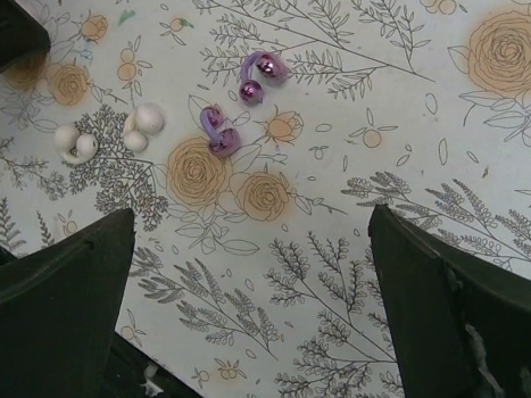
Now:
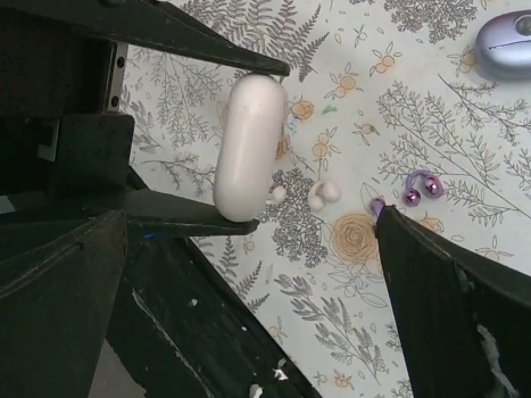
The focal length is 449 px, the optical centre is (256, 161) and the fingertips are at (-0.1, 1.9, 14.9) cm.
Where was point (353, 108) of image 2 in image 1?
[154, 4]
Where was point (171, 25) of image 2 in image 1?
out of view
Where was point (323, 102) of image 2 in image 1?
[117, 10]
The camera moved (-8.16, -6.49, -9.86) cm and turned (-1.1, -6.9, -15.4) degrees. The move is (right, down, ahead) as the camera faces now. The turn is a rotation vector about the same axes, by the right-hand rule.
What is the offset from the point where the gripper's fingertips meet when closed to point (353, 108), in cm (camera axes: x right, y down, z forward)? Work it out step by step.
Same point in image 1: (154, 4)
Lens distortion: small
Without the rotation = (154, 4) rotated by (1.1, 6.9, 15.4) degrees = (254, -18)
Parallax in y = -18 - 108 = -126 px
Pixels from centre = -18 - 161 = -179 px
Depth = (focal length · move down - pixels from centre · move ahead) / parallax = (449 · (-6.49) - (-179) · (-9.86)) / (-126) = (-2914.01 - 1764.94) / (-126) = -4678.95 / (-126) = 37.1 cm
Right of the camera = (x - centre x) · depth / focal length = (353 - 256) · 37.1 / 449 = 8.0 cm
Down from the camera = (y - centre y) · depth / focal length = (108 - 161) · 37.1 / 449 = -4.4 cm
From the fingertips = (right, down, depth) - fingertips = (8.0, -4.4, 37.1) - (-0.1, 1.9, 14.9) = (8.1, -6.3, 22.2) cm
Is that point where the fingertips would close? no
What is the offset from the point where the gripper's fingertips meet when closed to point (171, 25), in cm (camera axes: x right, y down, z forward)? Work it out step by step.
Same point in image 1: out of view, so can't triangulate
Estimated depth ≈ 17.5 cm
Right of the camera = (x - centre x) · depth / focal length = (171 - 256) · 17.5 / 449 = -3.3 cm
Down from the camera = (y - centre y) · depth / focal length = (25 - 161) · 17.5 / 449 = -5.3 cm
From the fingertips = (right, down, depth) - fingertips = (-3.3, -5.3, 17.5) - (-0.1, 1.9, 14.9) = (-3.2, -7.2, 2.6) cm
Is that point where the fingertips would close? no
